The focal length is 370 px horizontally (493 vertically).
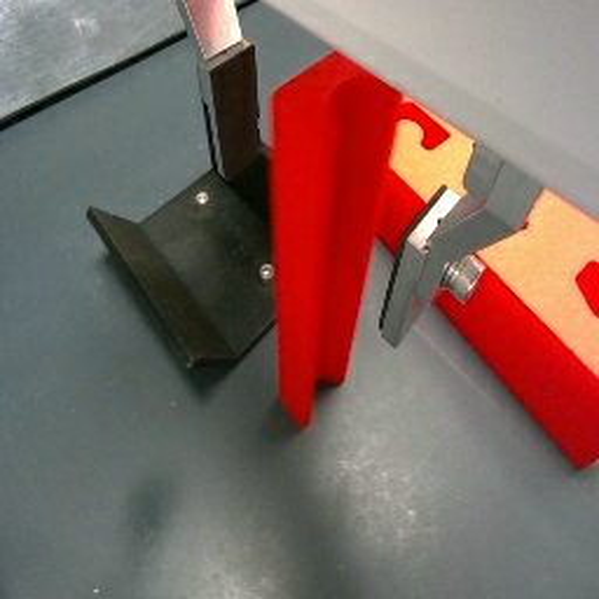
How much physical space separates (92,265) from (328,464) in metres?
0.198

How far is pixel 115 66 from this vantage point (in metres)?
0.377

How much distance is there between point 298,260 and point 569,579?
18.4 centimetres

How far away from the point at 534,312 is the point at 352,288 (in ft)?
0.337

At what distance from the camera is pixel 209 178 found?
29.7cm

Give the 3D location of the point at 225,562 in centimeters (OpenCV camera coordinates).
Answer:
(-3.4, 10.0, 18.3)

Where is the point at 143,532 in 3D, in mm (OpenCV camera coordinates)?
(-78, 91, 189)

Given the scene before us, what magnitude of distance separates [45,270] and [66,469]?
119mm

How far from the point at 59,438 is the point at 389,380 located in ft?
0.649

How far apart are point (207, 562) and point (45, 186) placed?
264 mm

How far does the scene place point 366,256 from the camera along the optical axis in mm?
161

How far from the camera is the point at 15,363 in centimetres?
23.0

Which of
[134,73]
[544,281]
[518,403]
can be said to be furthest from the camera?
[134,73]

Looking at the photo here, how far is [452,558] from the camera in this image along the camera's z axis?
185 millimetres

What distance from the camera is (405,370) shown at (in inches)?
9.14

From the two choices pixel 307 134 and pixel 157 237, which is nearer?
pixel 307 134

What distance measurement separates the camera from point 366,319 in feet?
0.816

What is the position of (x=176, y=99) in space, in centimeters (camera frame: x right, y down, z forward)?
(-11.4, -14.8, 35.8)

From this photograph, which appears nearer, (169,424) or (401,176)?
(169,424)

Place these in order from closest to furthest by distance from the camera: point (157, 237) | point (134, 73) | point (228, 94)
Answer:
1. point (228, 94)
2. point (157, 237)
3. point (134, 73)

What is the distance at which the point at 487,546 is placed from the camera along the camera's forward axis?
188 millimetres

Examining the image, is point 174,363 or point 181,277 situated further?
point 181,277

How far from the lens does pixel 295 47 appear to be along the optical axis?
40.4 cm
